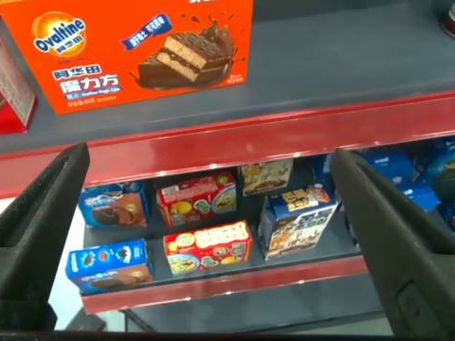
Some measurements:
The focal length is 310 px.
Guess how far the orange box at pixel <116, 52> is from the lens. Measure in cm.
19.1 centimeters

